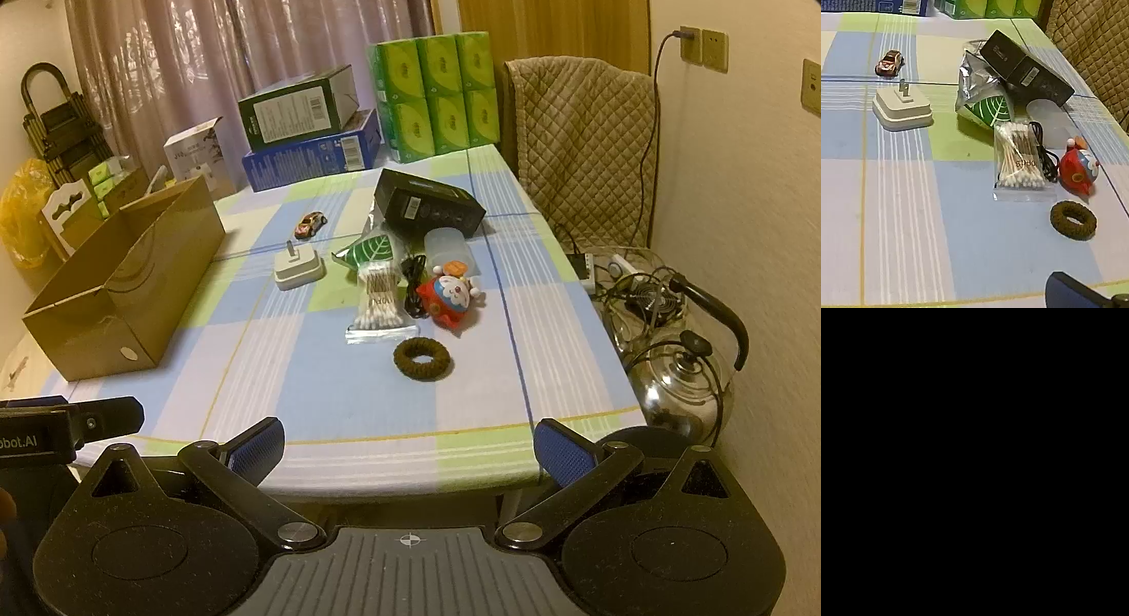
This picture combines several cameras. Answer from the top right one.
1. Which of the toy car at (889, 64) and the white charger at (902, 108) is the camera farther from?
The toy car.
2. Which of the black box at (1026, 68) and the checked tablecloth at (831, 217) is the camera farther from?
The black box.
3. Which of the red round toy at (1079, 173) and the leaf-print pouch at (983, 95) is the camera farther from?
The leaf-print pouch.
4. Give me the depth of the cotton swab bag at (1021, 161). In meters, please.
0.397 m.
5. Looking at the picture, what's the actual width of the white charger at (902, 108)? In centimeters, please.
4.9 cm.
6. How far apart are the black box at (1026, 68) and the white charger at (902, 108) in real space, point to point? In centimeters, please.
16.9 cm.
